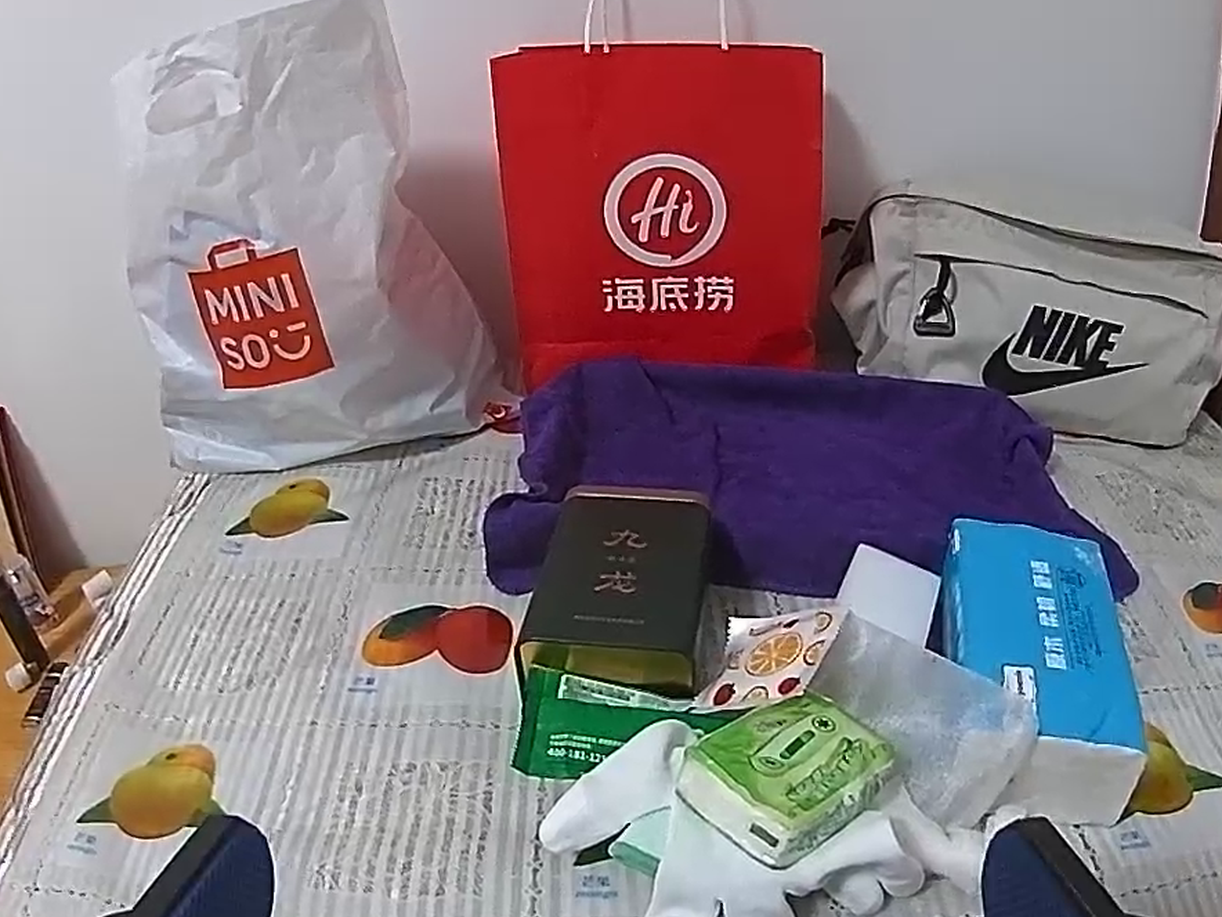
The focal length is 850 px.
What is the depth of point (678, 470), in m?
0.565
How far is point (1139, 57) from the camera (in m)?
0.592
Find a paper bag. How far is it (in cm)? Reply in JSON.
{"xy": [658, 202], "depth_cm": 55.1}
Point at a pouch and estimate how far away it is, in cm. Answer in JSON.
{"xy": [1044, 318], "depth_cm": 57.7}
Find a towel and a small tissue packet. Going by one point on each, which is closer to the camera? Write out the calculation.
Towel: at (783, 464), depth ≈ 57.6 cm
Small tissue packet: at (790, 775), depth ≈ 30.1 cm
Depths: 30.1 < 57.6
Closer: small tissue packet
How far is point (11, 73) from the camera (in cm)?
50.5
